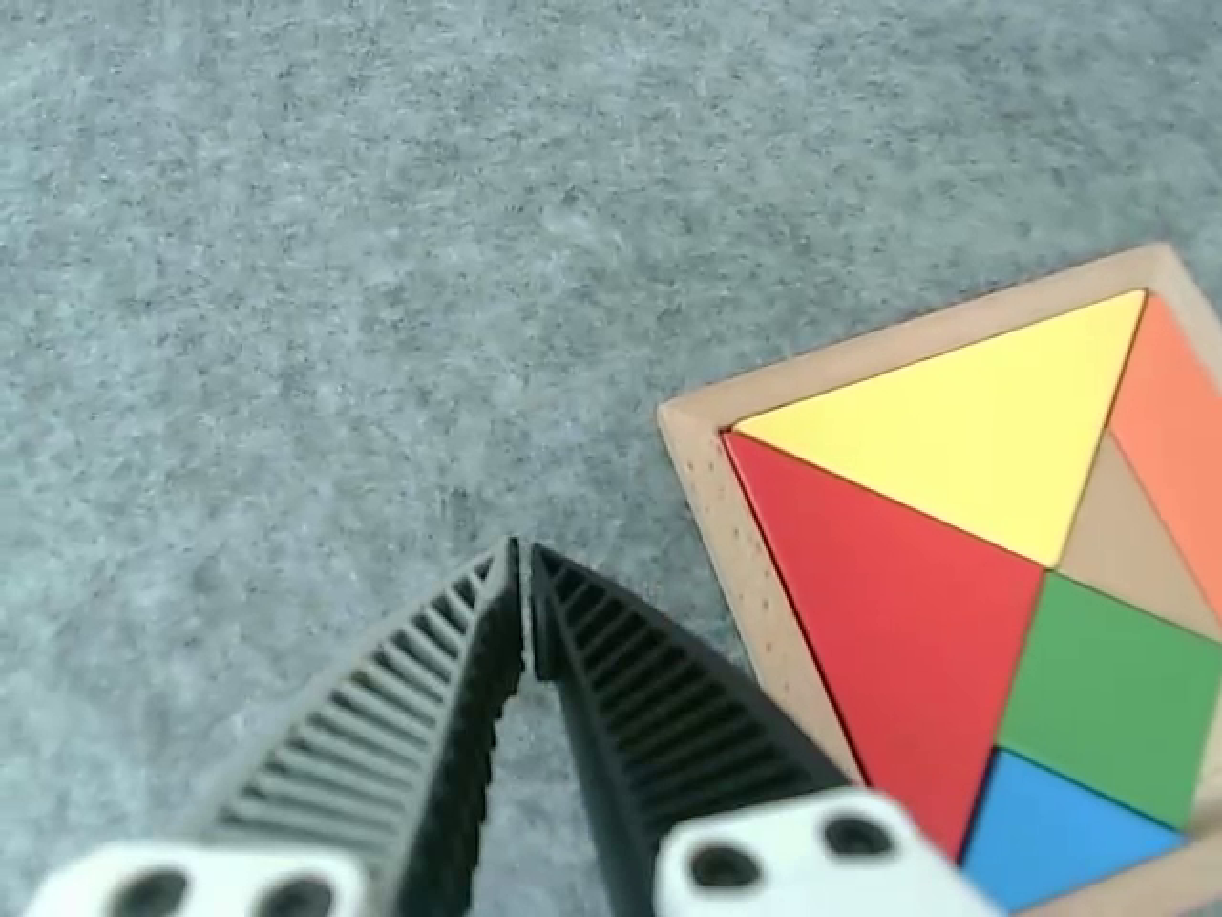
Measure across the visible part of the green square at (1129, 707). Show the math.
Real size ≈ 3.6 cm
Edges: (1020, 661), (1205, 739)
Size in the image = √((1205 - 1020)² + (739 - 661)²) = 201 px
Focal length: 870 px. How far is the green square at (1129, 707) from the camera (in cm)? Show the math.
Distance = focal length · real size / size in the image = 870 · 3.6 / 201 = 15.6 cm
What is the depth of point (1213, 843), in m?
0.155
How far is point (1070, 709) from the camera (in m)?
0.160
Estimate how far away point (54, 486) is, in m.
0.174
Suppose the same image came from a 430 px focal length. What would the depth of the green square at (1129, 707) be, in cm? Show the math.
Distance = focal length · real size / size in the image = 430 · 3.6 / 201 = 7.7 cm
